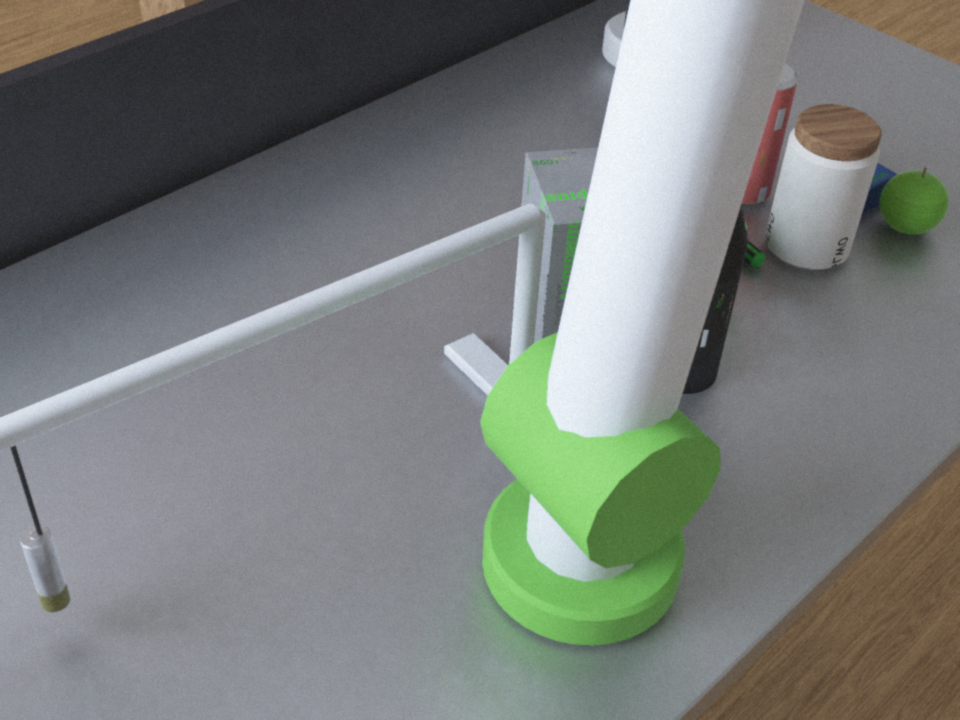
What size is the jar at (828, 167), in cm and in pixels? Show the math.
Physical span ≈ 14.7 cm
Edges: (803, 268), (844, 106)
Apparent span = sqrt((844 - 803)^2 + (268 - 106)^2) = 167 px
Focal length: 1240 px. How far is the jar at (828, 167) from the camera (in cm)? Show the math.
Depth = focal length * physical span / apparent span = 1240 * 14.7 / 167 = 109.1 cm
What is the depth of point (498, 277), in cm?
110.9
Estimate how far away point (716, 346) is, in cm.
98.0
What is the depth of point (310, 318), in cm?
77.7
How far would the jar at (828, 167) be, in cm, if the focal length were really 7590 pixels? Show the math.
Depth = focal length * physical span / apparent span = 7590 * 14.7 / 167 = 668.1 cm
